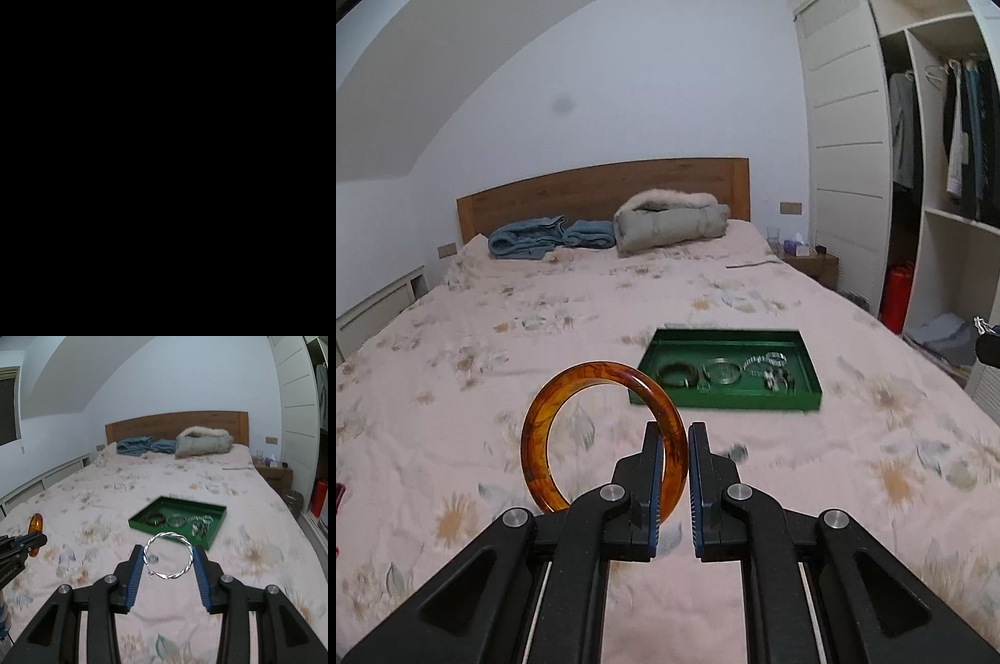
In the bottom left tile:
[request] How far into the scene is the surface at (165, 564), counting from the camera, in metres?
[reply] The camera is separated from the surface at (165, 564) by 0.394 m.
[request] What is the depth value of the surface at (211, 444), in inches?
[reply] The depth of the surface at (211, 444) is 51.6 in.
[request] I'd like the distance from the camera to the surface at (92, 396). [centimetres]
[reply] From the lens, the surface at (92, 396) is about 183.7 cm away.
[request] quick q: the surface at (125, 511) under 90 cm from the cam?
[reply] Yes.
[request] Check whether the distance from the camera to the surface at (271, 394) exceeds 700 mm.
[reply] Yes.
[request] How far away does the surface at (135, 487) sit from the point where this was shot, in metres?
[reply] The distance between the lens and the surface at (135, 487) is 0.912 m.
